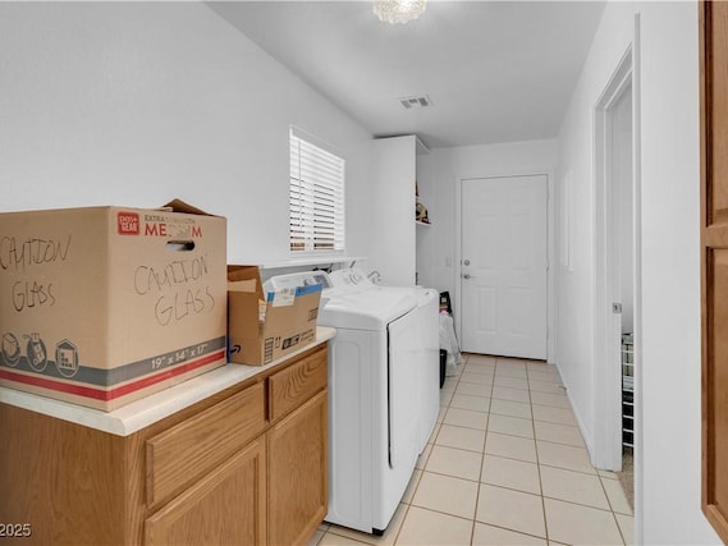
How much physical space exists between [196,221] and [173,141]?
81 centimetres

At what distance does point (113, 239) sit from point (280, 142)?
1671 mm

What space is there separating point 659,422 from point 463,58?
6.78ft

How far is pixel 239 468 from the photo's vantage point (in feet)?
3.78

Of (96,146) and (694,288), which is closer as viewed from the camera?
(694,288)

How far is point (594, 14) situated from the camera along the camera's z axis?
1.85 meters

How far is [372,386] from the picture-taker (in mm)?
1613

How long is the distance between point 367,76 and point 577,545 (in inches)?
108

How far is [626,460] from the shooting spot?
2.18 m

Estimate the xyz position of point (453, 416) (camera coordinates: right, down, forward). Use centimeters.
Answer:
(66, 106, 280)

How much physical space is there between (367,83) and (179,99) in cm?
136

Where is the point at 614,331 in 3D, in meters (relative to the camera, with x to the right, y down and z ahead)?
(1.36, 0.32, 2.04)

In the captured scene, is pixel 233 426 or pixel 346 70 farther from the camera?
pixel 346 70

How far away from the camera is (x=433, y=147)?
14.2ft

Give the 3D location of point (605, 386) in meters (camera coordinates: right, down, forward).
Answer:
(1.34, 0.63, 2.08)

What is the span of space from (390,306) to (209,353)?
3.04ft

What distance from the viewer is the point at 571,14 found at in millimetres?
1847

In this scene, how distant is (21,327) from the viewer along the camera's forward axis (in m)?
0.95

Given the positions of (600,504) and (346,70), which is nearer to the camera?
(600,504)

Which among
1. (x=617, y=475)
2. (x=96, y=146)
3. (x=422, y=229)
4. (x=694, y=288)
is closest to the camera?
(x=694, y=288)

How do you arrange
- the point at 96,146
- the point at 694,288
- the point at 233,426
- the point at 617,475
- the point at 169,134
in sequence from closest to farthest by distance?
1. the point at 694,288
2. the point at 233,426
3. the point at 96,146
4. the point at 169,134
5. the point at 617,475

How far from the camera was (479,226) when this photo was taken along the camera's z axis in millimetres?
4308

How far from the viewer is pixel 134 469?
848mm
